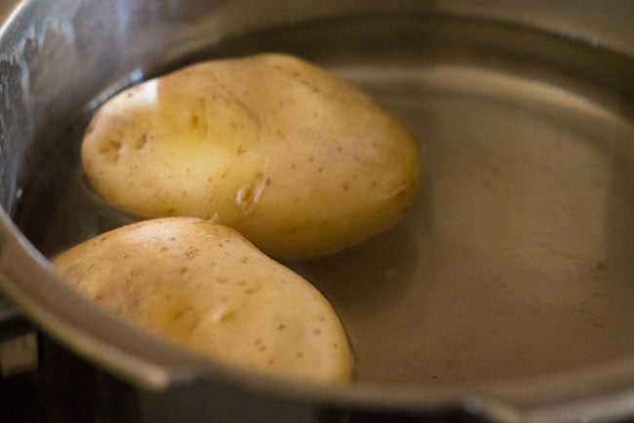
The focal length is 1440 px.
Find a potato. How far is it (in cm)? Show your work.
Position in the image: (257, 153)
Edge pixels: (85, 136), (418, 174)
Span in the image = √((418 − 85)² + (174 − 136)²) = 335 px
True span ≈ 10.0 cm
Distance from the camera = focal length × true span ÷ span in the image = 1440 × 10.0 ÷ 335 = 43.0 cm
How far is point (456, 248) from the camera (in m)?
0.451
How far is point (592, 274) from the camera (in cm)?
44.2
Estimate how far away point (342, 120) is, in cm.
43.9
